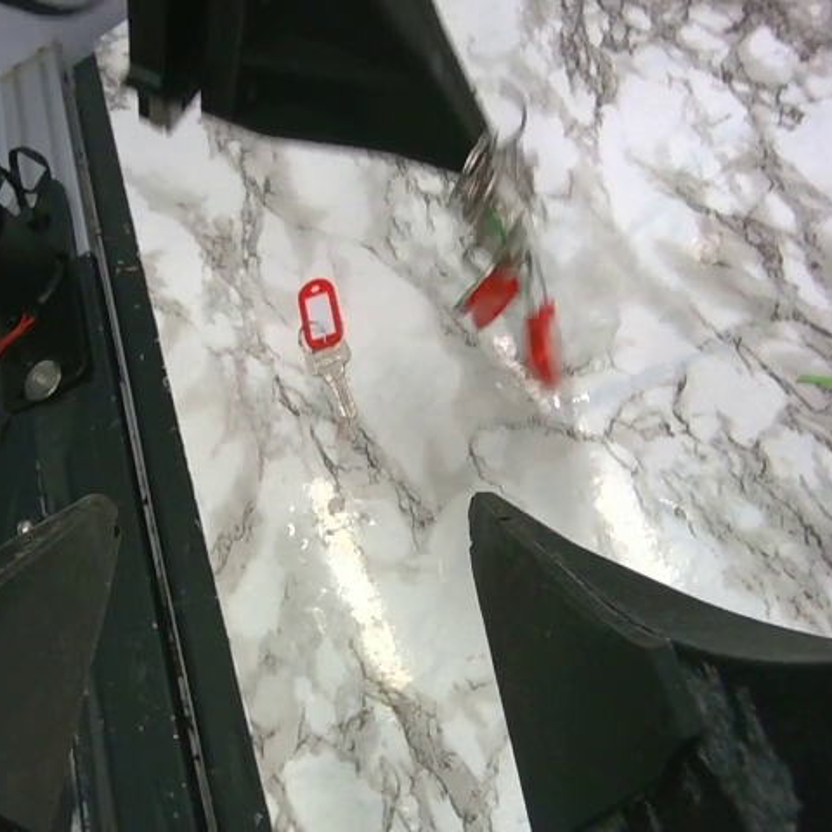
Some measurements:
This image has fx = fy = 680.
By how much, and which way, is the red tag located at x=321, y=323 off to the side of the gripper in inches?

0.4 in right

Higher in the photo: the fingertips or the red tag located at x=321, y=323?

the red tag located at x=321, y=323

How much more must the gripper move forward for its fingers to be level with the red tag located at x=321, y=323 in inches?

8.3 in

